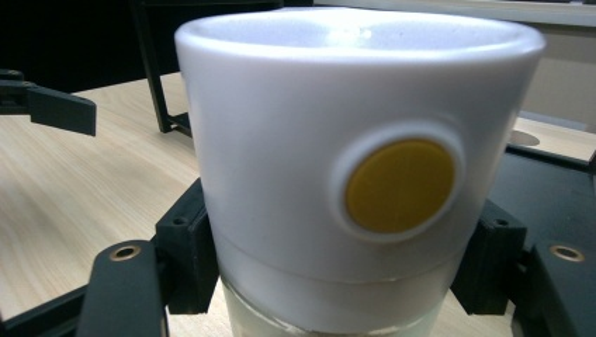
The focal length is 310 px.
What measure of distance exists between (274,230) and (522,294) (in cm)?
5.8

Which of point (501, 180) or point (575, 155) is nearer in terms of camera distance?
point (501, 180)

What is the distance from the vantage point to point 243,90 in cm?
4.0

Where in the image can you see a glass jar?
(331,319)

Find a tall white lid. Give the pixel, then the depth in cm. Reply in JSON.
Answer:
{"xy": [281, 162], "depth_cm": 4.3}

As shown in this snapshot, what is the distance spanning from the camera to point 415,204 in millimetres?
45

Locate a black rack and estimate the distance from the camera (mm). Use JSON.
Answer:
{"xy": [158, 77], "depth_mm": 336}

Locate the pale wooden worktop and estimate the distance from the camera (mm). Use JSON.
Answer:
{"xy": [76, 190], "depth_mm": 250}

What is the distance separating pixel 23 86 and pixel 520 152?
1.402 ft

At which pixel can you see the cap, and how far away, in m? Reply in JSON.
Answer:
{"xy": [338, 174], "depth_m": 0.042}

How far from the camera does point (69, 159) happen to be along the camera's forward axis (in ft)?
0.962

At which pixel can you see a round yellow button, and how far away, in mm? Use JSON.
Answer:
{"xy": [399, 184], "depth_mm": 43}

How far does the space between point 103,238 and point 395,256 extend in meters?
0.214

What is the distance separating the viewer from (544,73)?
126.7 cm

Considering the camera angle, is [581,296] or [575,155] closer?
[581,296]

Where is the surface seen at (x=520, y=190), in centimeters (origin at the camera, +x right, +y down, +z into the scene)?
(19.1, 1.9, 25.9)

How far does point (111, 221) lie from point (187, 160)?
3.70 inches

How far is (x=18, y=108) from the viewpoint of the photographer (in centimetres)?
19.9

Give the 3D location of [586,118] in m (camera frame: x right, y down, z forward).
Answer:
(1.175, -0.202, 1.234)

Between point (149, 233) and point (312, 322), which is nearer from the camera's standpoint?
point (312, 322)

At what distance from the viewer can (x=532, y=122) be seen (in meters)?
0.429

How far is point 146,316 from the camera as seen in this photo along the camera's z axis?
0.050 metres

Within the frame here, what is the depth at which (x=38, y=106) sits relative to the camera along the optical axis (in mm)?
197
